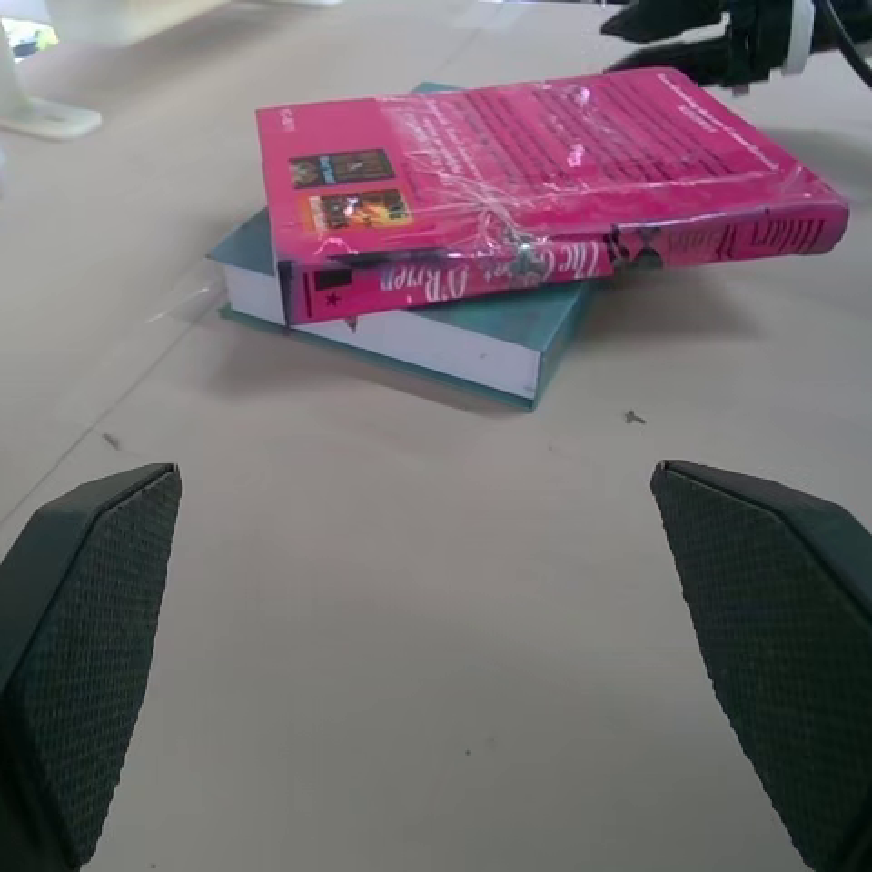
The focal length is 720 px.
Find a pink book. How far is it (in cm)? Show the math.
Location: (451, 195)
Endpoints: (271, 217), (787, 152)
Apparent size = √((787 − 271)² + (217 − 152)²) = 520 px
Actual size ≈ 22.0 cm
Distance = focal length × actual size / apparent size = 720 × 22.0 / 520 = 30.5 cm
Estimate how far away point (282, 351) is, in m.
0.320
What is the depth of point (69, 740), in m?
0.065
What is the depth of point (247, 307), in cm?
33.6
